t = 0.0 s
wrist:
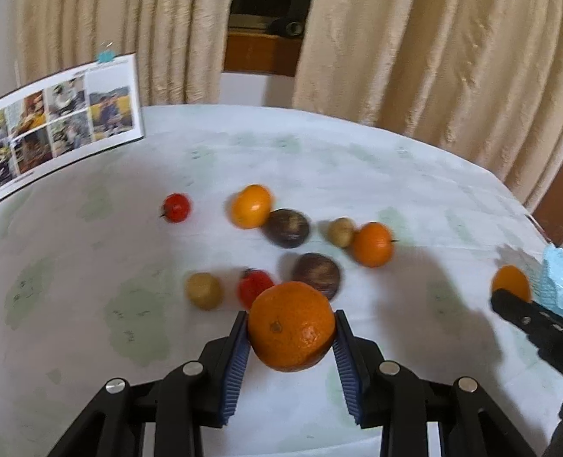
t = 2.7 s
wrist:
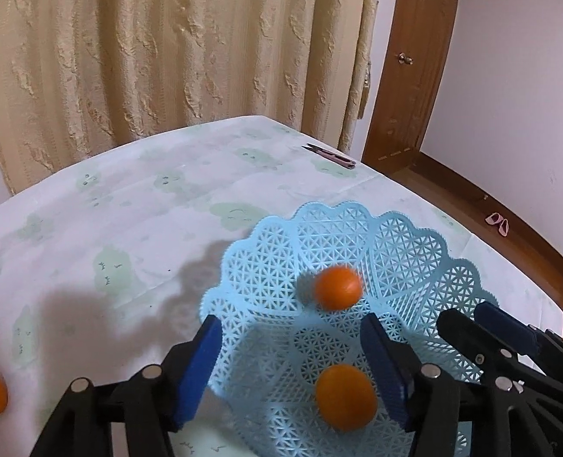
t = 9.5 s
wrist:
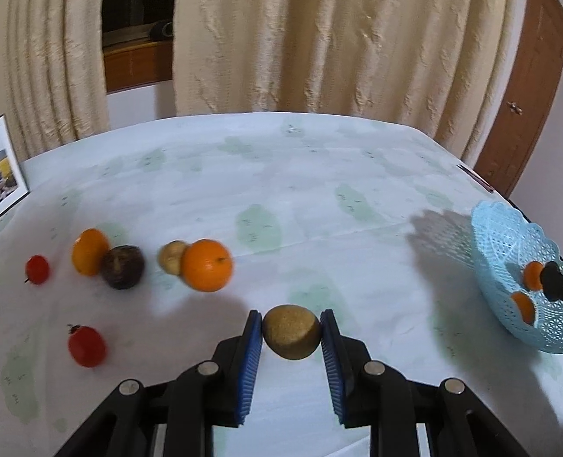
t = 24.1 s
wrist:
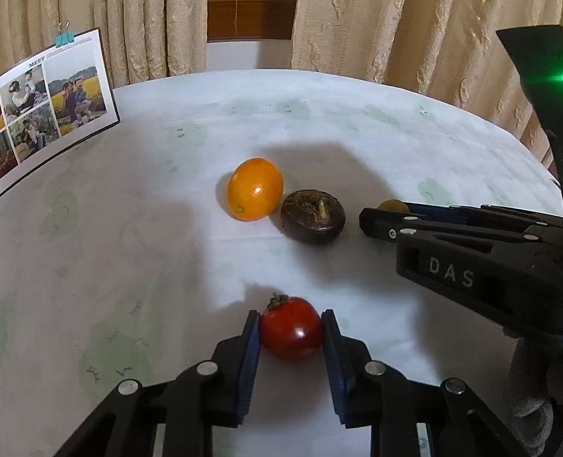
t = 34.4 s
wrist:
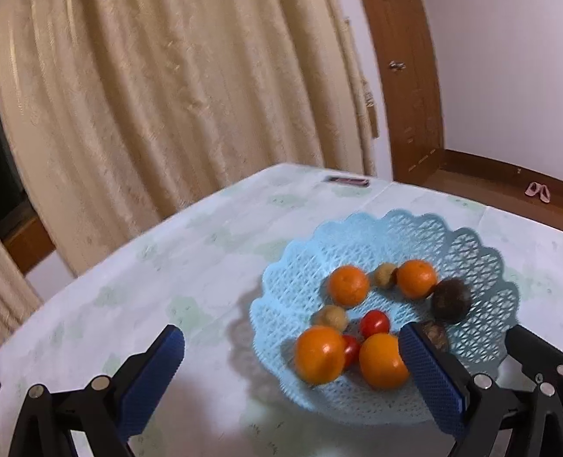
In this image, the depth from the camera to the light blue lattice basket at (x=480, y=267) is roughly 0.187m.
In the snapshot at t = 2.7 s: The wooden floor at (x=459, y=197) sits 2.021m from the camera.
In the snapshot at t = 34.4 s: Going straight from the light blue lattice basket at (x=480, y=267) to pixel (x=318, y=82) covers 0.889m.
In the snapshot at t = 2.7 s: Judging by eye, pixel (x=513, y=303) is 0.218m from the camera.
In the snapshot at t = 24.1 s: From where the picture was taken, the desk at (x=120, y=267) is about 0.142m away.
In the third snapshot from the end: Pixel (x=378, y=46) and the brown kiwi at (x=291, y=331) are 0.735m apart.
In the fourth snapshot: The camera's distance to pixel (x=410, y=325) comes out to 0.131m.
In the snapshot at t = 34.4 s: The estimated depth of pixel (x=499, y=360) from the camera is 0.109m.
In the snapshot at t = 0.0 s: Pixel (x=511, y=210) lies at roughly 0.426m from the camera.
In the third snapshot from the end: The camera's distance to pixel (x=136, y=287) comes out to 0.194m.
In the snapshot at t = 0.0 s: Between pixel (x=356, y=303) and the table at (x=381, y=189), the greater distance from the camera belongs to the table at (x=381, y=189).
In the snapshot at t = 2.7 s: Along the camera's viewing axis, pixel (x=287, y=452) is 0.095m out.
